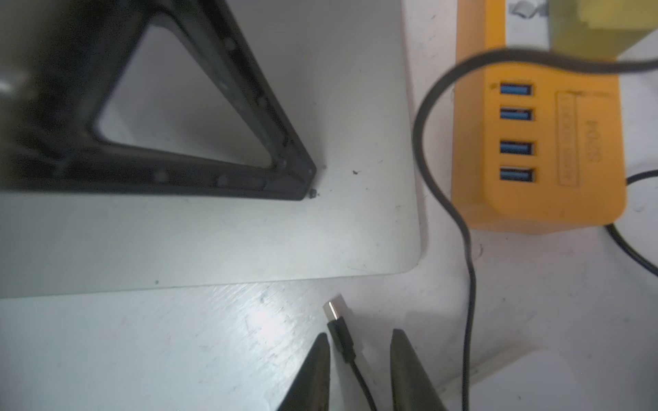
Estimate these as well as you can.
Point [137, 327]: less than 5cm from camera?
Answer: No
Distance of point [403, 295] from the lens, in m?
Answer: That's 0.105m.
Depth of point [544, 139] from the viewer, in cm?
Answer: About 8.5cm.
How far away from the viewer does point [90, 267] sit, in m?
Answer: It's roughly 0.110m from the lens.
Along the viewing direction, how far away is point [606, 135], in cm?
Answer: Roughly 8.4cm.
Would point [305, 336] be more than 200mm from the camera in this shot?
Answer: No
